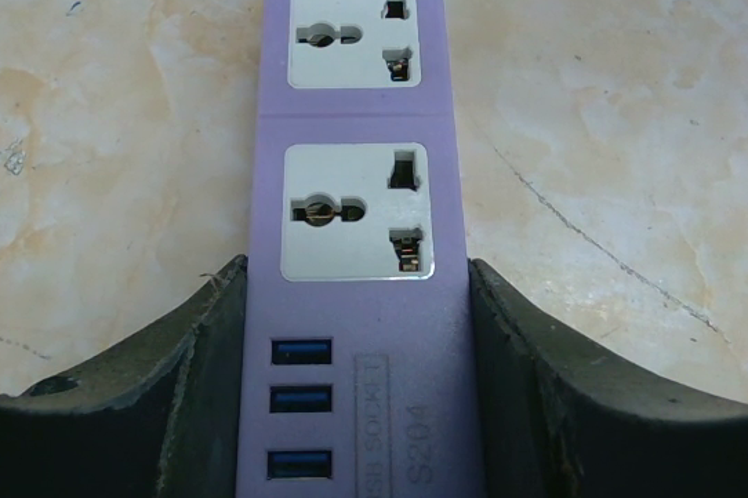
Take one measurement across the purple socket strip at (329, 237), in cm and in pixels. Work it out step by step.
Actual size ≈ 4.8 cm
Endpoints: (250, 237), (464, 237)
Size in the image = 464 - 250 = 214 px
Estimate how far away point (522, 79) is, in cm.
18.7
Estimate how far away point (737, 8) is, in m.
0.20
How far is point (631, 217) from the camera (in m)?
0.17
